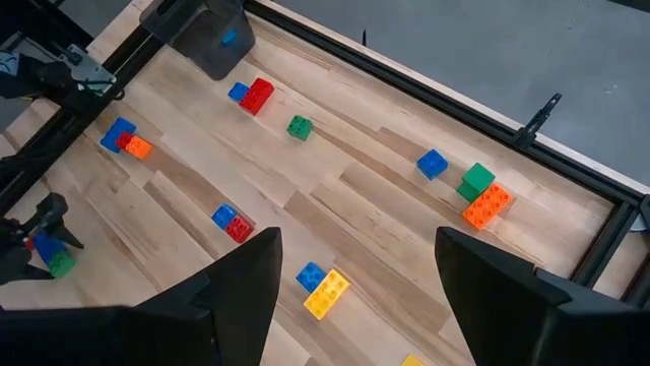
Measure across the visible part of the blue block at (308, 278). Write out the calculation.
Physical size: about 3.4 cm
Edge pixels: (302, 285), (319, 268)
Size in the image = sqrt((319 - 302)^2 + (285 - 268)^2) = 24 px
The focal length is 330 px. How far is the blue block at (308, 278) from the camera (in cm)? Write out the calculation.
Distance = focal length * physical size / size in the image = 330 * 3.4 / 24 = 46.8 cm
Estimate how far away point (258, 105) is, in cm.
59.5
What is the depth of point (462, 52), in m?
1.531
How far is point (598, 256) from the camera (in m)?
0.407
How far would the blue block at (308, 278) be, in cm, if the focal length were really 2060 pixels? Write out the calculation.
Distance = focal length * physical size / size in the image = 2060 * 3.4 / 24 = 291.8 cm
